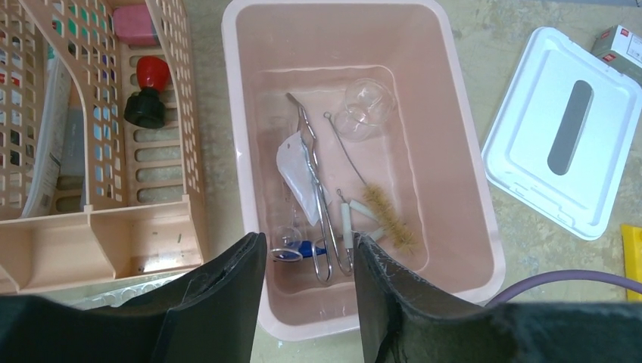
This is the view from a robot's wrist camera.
<question>Is the pink bin @ x=303, y=45 at most 1.6cm off-axis relative to the gripper?</question>
<answer>nope</answer>
<question>is the brush @ x=375, y=197 down or up from the pink bin @ x=303, y=45 in the frame</question>
<answer>down</answer>
<question>Is the gripper located right or left of the brush @ x=375, y=197 in the camera view?</question>
<answer>left</answer>
